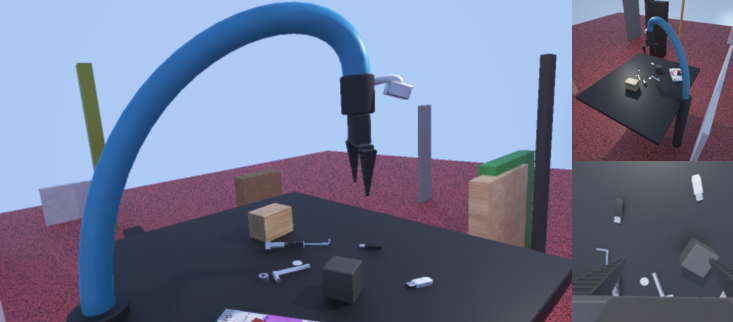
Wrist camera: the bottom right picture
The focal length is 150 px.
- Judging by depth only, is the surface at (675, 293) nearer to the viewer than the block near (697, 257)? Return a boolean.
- False
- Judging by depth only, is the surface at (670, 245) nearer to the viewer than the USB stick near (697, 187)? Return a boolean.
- False
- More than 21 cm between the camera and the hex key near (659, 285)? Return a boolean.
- True
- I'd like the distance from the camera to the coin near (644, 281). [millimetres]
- 361 mm
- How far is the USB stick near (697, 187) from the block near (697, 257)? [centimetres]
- 13.2 cm
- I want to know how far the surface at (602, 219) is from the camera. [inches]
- 13.1 in
